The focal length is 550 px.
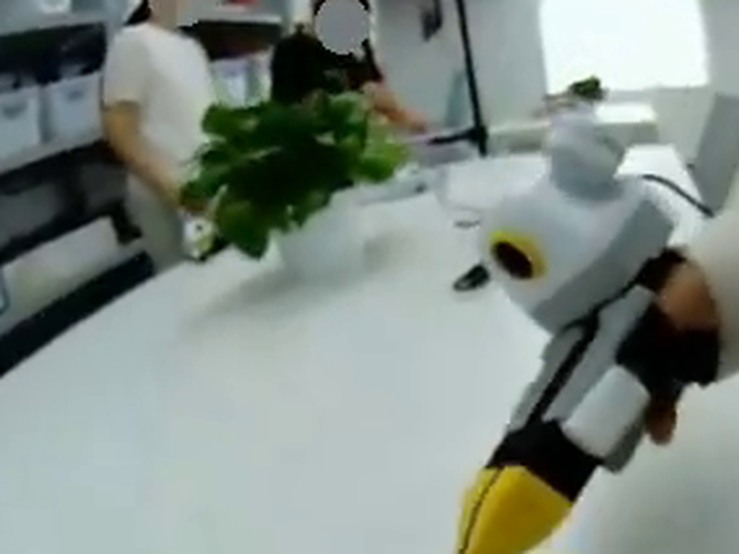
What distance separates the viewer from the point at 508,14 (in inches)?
177.97

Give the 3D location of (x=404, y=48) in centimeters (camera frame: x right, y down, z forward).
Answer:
(20.8, -203.2, 463.8)

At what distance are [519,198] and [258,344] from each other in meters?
0.51

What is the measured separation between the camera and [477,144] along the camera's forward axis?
7.115 feet

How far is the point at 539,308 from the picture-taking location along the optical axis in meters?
0.25

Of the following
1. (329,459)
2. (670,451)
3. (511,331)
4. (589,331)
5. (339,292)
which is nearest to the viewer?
(589,331)

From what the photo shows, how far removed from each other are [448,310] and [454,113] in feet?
5.49

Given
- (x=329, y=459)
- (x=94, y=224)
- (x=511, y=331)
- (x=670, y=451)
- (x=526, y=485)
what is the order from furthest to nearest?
1. (x=94, y=224)
2. (x=511, y=331)
3. (x=329, y=459)
4. (x=670, y=451)
5. (x=526, y=485)

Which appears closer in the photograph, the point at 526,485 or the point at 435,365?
the point at 526,485

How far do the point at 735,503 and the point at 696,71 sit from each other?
490.6 cm

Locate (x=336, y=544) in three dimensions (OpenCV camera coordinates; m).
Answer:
(-0.027, 0.163, 0.316)

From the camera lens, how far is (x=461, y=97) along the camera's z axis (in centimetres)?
211.6

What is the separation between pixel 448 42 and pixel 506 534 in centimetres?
478.5

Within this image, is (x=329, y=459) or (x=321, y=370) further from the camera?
(x=321, y=370)

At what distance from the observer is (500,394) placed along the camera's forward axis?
43.3 cm

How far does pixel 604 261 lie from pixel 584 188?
3.3 centimetres

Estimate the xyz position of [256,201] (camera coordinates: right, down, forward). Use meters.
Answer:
(-0.172, -0.114, 0.815)

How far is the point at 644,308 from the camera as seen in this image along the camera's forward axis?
0.19m

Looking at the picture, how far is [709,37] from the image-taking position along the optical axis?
3853mm

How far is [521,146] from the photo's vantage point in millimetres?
3246

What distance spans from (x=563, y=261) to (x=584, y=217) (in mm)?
21

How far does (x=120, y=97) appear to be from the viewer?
4.543 ft

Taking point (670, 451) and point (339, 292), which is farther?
point (339, 292)
